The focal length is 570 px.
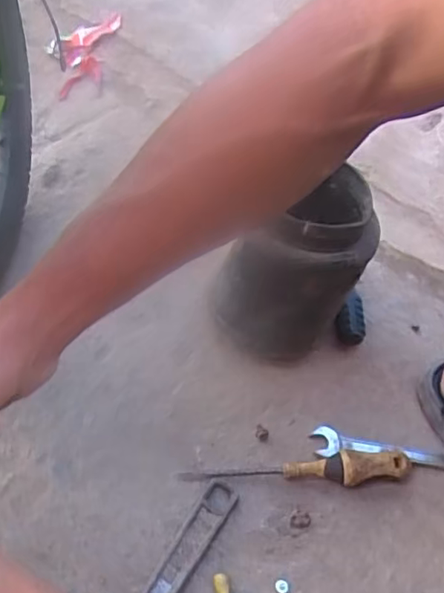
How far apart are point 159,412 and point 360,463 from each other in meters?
0.20

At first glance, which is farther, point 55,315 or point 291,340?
point 291,340

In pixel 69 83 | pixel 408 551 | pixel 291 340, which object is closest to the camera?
pixel 408 551

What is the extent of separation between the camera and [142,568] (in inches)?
19.26

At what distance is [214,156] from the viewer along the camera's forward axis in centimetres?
32.3

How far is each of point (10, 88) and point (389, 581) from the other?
0.65 m

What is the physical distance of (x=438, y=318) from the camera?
69.3 cm

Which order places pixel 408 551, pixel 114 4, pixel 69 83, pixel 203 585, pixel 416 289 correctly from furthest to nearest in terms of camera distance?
pixel 114 4, pixel 69 83, pixel 416 289, pixel 408 551, pixel 203 585

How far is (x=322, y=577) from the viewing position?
51.2 cm

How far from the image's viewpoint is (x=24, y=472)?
1.736 feet

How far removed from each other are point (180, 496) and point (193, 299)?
9.12 inches

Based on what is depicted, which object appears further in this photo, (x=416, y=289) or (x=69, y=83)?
(x=69, y=83)

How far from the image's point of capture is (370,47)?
0.29 meters

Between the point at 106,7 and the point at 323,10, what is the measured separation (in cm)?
78.5

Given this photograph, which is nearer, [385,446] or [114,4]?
[385,446]

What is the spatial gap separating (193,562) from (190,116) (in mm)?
374

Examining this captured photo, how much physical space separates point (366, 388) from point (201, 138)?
397 mm

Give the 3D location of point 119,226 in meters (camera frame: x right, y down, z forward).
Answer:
(-0.060, -0.040, 0.332)

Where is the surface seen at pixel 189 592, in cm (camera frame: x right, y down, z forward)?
(-2.8, 25.9, 48.3)

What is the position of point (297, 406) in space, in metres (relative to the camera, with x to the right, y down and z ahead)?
(0.077, 0.117, 0.610)

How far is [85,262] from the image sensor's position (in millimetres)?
336

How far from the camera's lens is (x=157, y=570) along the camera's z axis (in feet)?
1.59

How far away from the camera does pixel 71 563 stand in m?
0.49
